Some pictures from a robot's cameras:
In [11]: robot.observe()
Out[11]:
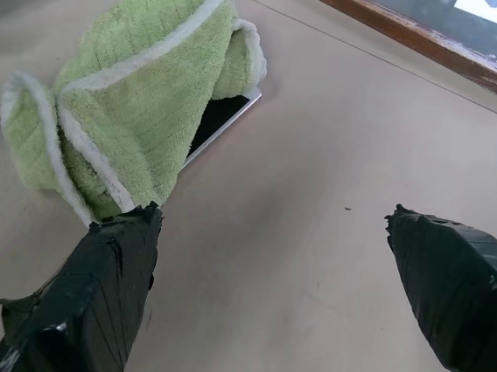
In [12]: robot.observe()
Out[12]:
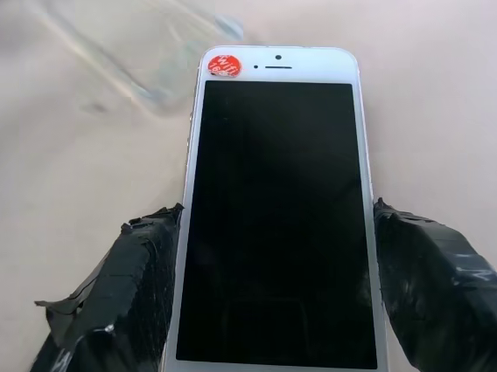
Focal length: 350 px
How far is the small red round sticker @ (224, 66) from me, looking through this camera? 12.6 centimetres
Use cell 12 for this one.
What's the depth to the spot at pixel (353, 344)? 8.4 centimetres
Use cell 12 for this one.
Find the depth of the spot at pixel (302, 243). 9.5 centimetres
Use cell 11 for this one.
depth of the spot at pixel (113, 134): 19.1 centimetres
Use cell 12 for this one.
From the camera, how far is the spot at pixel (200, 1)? 16.9 centimetres
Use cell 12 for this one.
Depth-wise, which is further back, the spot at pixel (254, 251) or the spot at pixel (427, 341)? The spot at pixel (254, 251)
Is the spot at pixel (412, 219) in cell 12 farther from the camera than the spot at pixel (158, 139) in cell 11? No
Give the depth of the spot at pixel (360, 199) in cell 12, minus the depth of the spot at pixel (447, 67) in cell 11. -19.5 centimetres
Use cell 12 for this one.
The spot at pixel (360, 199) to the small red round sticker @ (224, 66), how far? 6.8 centimetres
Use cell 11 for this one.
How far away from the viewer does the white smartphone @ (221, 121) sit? 24.6 centimetres
